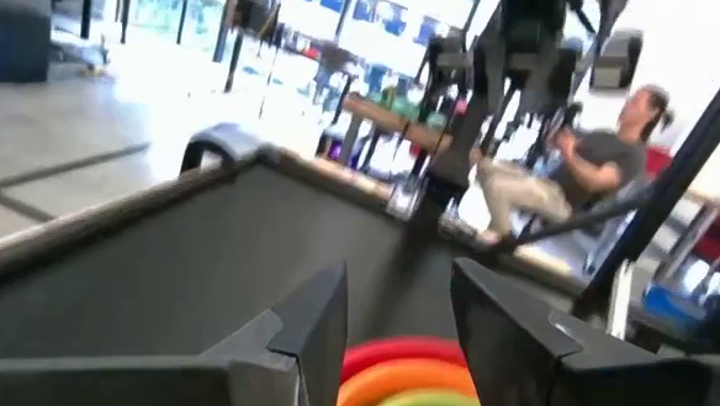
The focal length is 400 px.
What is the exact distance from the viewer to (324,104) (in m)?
3.791

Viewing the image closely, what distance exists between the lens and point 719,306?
838mm

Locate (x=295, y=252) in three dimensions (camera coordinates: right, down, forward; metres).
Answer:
(-0.093, 0.071, 0.578)

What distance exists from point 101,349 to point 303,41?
3940 millimetres

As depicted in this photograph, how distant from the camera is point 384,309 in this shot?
1.724 feet

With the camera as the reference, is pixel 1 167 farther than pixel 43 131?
No

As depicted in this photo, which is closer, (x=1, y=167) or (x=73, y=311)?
(x=73, y=311)

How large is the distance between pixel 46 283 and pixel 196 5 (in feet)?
14.993

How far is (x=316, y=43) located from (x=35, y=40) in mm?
2186

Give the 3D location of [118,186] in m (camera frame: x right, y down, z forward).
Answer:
(-1.230, -0.082, 2.033)

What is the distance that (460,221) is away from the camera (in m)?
0.780

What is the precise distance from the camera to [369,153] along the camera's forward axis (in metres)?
2.922

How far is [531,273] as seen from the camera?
0.865 m

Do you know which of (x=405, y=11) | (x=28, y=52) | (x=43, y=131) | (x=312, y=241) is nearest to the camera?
(x=312, y=241)

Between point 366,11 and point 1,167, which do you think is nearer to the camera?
point 1,167

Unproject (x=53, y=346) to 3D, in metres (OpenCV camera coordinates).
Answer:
(-0.239, 0.112, 0.309)

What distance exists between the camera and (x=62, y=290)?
1.189 feet

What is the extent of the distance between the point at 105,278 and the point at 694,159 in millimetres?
961

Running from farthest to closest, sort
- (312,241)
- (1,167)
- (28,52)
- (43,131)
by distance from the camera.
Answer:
1. (28,52)
2. (43,131)
3. (1,167)
4. (312,241)

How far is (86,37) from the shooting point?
388.7 centimetres

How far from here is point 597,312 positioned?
2.661 feet

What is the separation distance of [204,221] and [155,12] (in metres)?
4.610

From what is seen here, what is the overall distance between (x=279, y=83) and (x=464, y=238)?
353.5 cm
